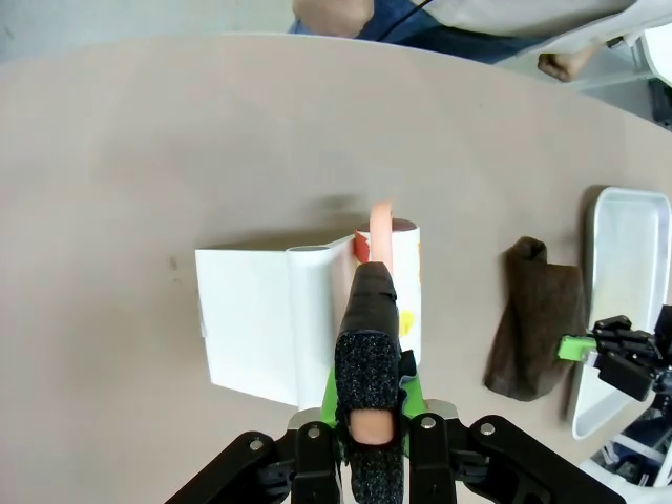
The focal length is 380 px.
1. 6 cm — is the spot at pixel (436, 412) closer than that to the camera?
no
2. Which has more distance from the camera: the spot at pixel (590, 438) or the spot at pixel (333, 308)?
the spot at pixel (590, 438)
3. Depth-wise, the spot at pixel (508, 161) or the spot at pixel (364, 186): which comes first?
the spot at pixel (364, 186)
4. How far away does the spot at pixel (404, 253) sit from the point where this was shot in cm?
25 cm
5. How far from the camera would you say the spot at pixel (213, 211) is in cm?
26 cm
